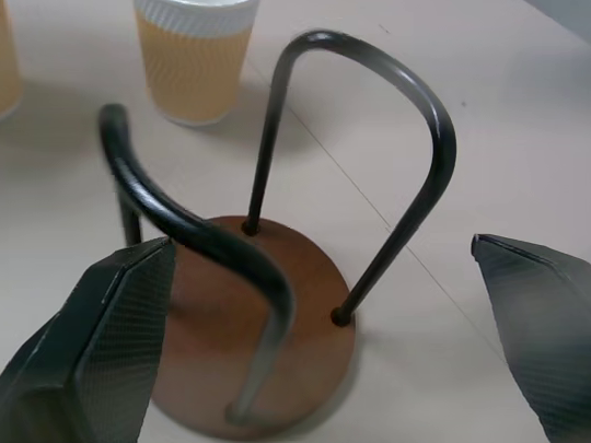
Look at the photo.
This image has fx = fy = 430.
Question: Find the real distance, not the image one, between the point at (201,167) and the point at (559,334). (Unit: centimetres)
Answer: Somewhere around 22 centimetres.

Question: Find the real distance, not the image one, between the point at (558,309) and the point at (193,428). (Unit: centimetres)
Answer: Somewhere around 15 centimetres.

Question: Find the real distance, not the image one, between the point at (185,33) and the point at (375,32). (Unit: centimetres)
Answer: Somewhere around 23 centimetres.

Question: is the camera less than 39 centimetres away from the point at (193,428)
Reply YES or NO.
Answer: YES

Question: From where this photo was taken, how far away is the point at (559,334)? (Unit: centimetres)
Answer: It's roughly 7 centimetres from the lens.

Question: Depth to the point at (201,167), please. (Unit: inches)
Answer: The depth is 10 inches.

